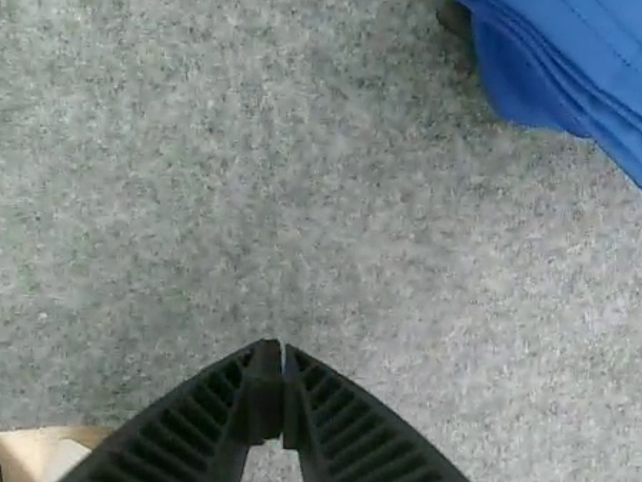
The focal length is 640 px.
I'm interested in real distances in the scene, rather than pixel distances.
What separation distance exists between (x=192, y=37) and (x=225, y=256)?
0.077 meters

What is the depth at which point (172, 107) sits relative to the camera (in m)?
0.224

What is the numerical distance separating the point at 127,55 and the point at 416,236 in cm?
12.2

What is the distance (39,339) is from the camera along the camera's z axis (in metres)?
0.227

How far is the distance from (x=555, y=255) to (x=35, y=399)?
0.205 meters

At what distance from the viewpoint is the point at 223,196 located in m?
0.232

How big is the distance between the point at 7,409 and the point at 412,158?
17.2 cm

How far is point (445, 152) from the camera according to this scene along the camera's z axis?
0.244 metres

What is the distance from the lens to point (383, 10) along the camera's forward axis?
9.13 inches

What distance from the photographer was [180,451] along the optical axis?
100mm

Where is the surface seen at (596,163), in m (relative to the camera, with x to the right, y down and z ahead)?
(0.109, -0.031, 0.256)

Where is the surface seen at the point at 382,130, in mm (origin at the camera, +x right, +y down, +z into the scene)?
(23, -41, 238)

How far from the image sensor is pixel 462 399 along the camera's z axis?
0.262 meters

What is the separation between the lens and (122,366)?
0.233m

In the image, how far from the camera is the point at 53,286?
0.740ft

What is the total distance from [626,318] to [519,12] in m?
0.149

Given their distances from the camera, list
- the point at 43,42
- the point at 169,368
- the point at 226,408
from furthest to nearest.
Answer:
the point at 169,368
the point at 43,42
the point at 226,408

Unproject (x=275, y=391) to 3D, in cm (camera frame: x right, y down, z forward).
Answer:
(-0.9, 2.9, 12.4)

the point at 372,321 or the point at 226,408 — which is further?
the point at 372,321

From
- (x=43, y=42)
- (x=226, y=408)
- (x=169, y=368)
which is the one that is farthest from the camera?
(x=169, y=368)

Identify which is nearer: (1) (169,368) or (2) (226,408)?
(2) (226,408)

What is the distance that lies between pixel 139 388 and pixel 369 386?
0.287 feet

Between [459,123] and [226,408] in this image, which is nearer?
[226,408]
